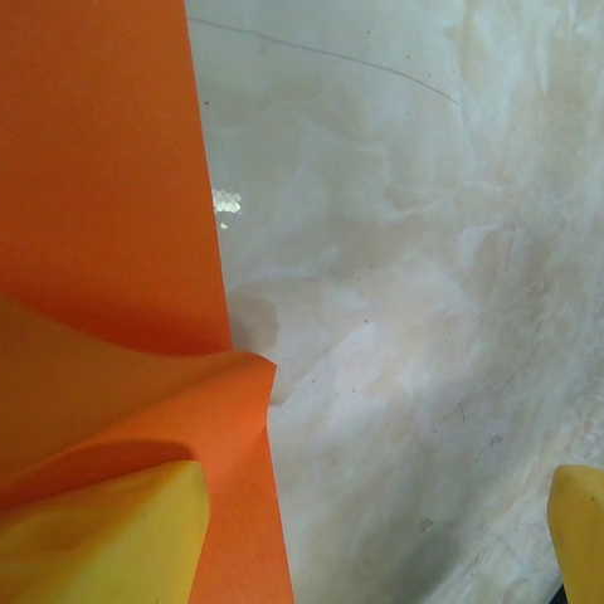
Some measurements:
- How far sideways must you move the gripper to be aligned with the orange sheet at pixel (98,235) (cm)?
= 4.0 left
